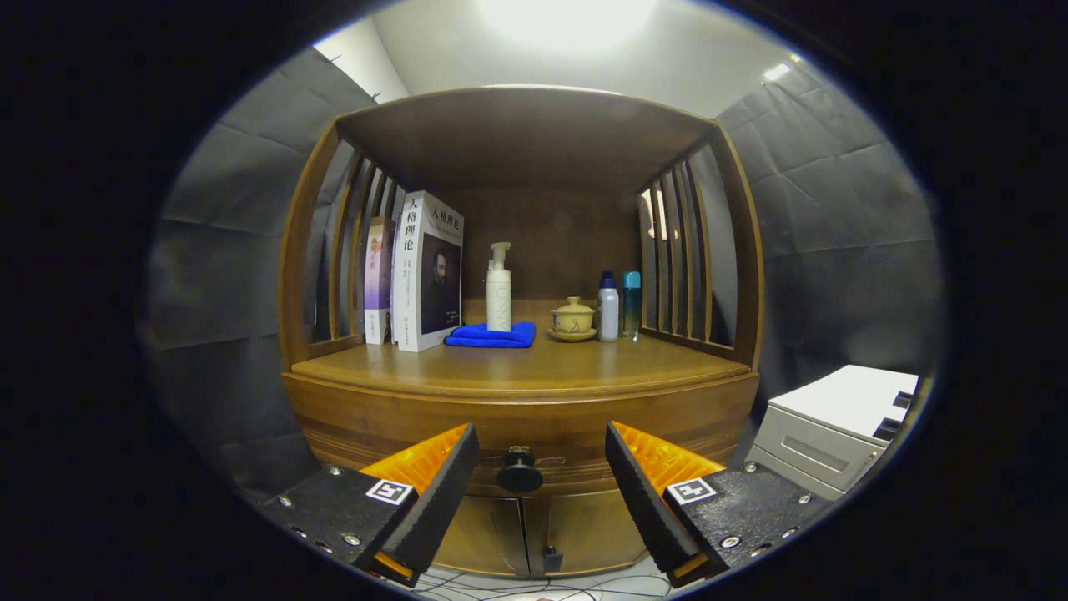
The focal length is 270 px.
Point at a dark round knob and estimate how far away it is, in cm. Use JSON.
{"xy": [521, 478], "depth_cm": 17.9}
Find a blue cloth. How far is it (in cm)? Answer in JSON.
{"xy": [469, 335], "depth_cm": 41.8}
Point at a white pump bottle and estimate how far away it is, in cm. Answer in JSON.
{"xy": [498, 276], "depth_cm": 46.3}
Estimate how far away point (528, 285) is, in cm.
58.1
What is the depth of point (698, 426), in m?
0.229
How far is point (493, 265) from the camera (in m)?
0.475
